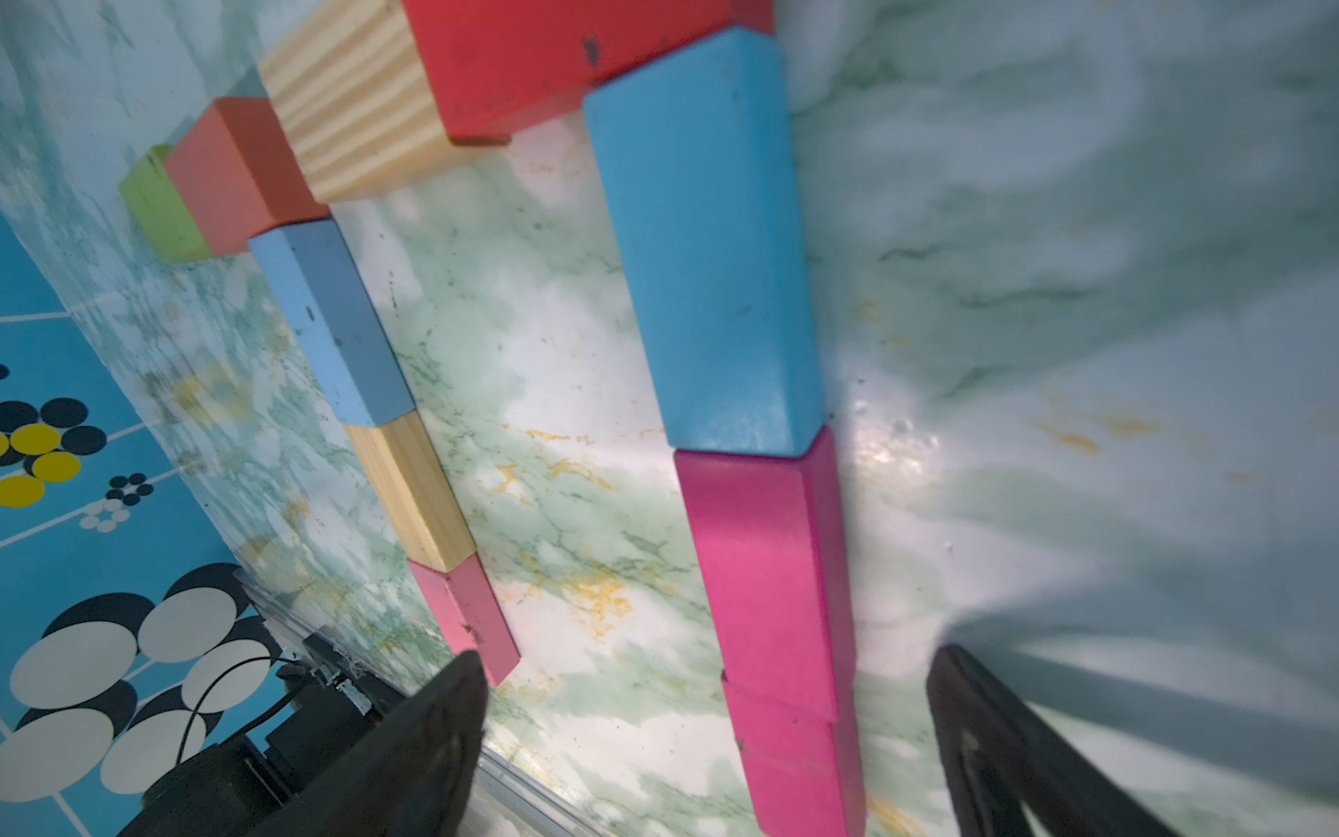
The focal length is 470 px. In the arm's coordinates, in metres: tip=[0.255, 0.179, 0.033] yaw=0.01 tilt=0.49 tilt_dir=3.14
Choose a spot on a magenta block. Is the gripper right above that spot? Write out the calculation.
Magenta block: pixel (764, 507)
Spot straight below the gripper: (719, 636)
Error right in the picture ~ 0.008 m
Error up in the picture ~ 0.037 m
Picture right, in the arm's axes = (cos(yaw), sin(yaw)) = (cos(0.01), sin(0.01)) = (1.000, 0.010)
Picture up, in the arm's axes = (-sin(yaw), cos(yaw)) = (-0.010, 1.000)
Move = error right * picture right + error up * picture up = 0.008 * (1.000, 0.010) + 0.037 * (-0.010, 1.000) = (0.008, 0.037) m
New position = tip + move = (0.255, 0.179) + (0.008, 0.037) = (0.263, 0.216) m
Distance to move = sqrt(0.008**2 + 0.037**2) = 0.038 m
Lined up (within 0.02 m)? 0.038 >= 0.02, so no
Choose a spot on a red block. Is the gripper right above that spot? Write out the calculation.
Red block: pixel (234, 172)
Spot straight below the gripper: (719, 636)
Error right in the picture ~ -0.149 m
Error up in the picture ~ 0.085 m
Picture right, in the arm's axes = (cos(yaw), sin(yaw)) = (cos(0.01), sin(0.01)) = (1.000, 0.010)
Picture up, in the arm's axes = (-sin(yaw), cos(yaw)) = (-0.010, 1.000)
Move = error right * picture right + error up * picture up = -0.149 * (1.000, 0.010) + 0.085 * (-0.010, 1.000) = (-0.150, 0.084) m
New position = tip + move = (0.255, 0.179) + (-0.150, 0.084) = (0.105, 0.263) m
Distance to move = sqrt((-0.150)**2 + 0.084**2) = 0.172 m
Lined up (within 0.02 m)? 0.172 >= 0.02, so no
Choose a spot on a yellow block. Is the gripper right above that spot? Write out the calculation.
Yellow block: pixel (397, 455)
Spot straight below the gripper: (719, 636)
Error right in the picture ~ -0.123 m
Error up in the picture ~ 0.006 m
Picture right, in the arm's axes = (cos(yaw), sin(yaw)) = (cos(0.01), sin(0.01)) = (1.000, 0.010)
Picture up, in the arm's axes = (-sin(yaw), cos(yaw)) = (-0.010, 1.000)
Move = error right * picture right + error up * picture up = -0.123 * (1.000, 0.010) + 0.006 * (-0.010, 1.000) = (-0.123, 0.005) m
New position = tip + move = (0.255, 0.179) + (-0.123, 0.005) = (0.132, 0.184) m
Distance to move = sqrt((-0.123)**2 + 0.005**2) = 0.123 m
Lined up (within 0.02 m)? 0.123 >= 0.02, so no
